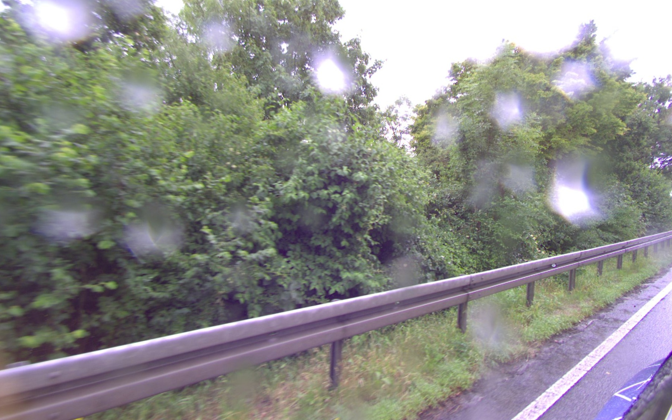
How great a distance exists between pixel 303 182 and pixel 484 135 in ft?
18.2

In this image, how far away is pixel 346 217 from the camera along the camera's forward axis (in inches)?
183

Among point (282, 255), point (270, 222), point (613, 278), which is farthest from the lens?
point (613, 278)

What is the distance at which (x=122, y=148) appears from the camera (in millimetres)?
3269

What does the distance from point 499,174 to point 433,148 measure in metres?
4.91

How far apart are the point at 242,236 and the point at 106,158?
4.81ft

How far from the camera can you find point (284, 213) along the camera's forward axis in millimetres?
4698

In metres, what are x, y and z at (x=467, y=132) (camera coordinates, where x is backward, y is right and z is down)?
(-8.63, 3.04, -1.72)

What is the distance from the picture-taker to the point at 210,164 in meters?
4.67

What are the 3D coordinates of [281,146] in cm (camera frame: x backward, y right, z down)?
(-589, -87, -98)

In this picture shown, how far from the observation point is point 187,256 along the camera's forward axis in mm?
3566

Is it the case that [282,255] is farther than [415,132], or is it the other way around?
[415,132]

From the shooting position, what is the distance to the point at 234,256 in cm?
422

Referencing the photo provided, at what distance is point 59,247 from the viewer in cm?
312

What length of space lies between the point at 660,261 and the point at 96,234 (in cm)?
1337

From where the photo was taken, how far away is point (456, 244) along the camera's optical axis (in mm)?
7602

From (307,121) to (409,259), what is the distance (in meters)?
2.44

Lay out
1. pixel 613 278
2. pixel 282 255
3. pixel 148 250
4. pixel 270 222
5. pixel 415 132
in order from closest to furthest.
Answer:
1. pixel 148 250
2. pixel 270 222
3. pixel 282 255
4. pixel 613 278
5. pixel 415 132

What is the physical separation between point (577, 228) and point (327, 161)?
10.2 metres

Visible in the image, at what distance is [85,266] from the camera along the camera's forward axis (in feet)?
10.5

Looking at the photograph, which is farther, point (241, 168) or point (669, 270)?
point (669, 270)

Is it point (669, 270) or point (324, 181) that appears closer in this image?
point (324, 181)

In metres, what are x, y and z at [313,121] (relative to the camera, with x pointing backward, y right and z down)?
(-4.57, -0.28, -1.05)
